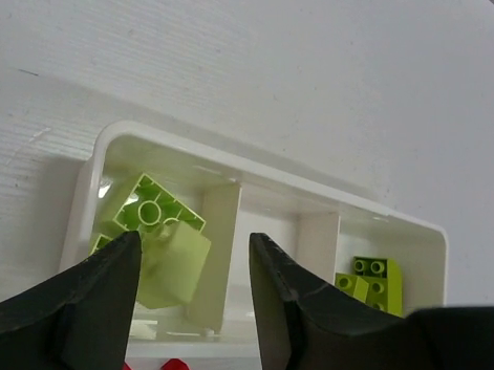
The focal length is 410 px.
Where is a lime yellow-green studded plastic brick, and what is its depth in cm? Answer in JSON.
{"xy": [175, 248], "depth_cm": 20.5}
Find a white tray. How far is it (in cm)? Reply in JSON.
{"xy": [324, 226], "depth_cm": 28.6}
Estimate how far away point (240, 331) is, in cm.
26.0
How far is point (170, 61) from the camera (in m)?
0.261
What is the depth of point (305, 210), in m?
0.282
